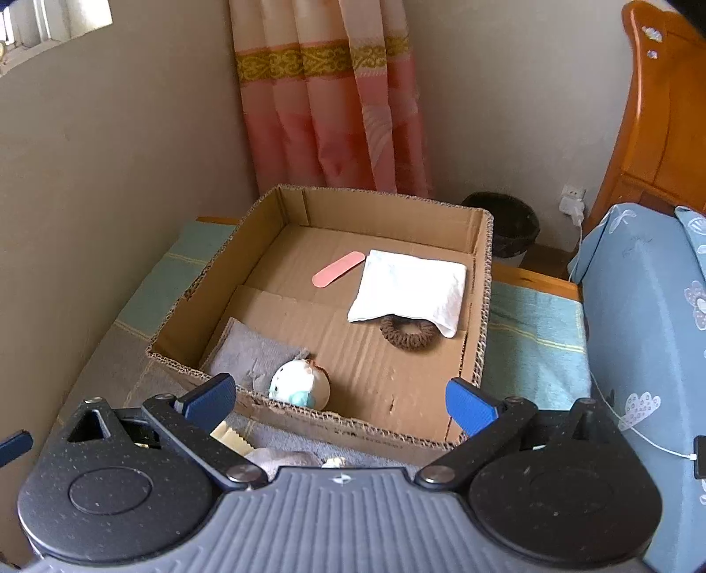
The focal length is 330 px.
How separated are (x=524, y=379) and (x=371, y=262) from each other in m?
0.20

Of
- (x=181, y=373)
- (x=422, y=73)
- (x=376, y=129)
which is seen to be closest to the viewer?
(x=181, y=373)

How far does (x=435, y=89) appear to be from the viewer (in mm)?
760

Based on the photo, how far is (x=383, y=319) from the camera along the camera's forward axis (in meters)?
0.29

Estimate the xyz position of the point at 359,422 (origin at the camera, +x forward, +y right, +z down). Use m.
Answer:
(0.189, 0.010, 0.072)

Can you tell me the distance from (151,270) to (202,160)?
0.22 metres

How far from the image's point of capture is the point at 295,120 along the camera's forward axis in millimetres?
551

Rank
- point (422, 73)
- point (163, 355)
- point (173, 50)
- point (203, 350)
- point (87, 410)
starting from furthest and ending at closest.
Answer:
point (422, 73), point (173, 50), point (203, 350), point (163, 355), point (87, 410)

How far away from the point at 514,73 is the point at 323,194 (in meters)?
0.75

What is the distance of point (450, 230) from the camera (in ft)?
1.12

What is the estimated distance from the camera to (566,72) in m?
0.57

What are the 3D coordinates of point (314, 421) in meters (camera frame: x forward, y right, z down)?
(0.200, -0.019, 0.076)

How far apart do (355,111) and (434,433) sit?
55.2 centimetres

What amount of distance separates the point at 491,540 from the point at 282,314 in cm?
29.7

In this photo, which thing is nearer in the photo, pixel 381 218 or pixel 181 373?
pixel 181 373

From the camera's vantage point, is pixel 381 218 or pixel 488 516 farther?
pixel 381 218

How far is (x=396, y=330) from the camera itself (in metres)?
0.28

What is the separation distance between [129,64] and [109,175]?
6.53 inches

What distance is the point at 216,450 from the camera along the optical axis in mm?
64

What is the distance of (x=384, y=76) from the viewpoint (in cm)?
51.0

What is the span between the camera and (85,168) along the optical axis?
288mm

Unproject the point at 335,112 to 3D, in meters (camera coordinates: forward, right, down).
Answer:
(0.534, -0.016, -0.353)

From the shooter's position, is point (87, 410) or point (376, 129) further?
point (376, 129)
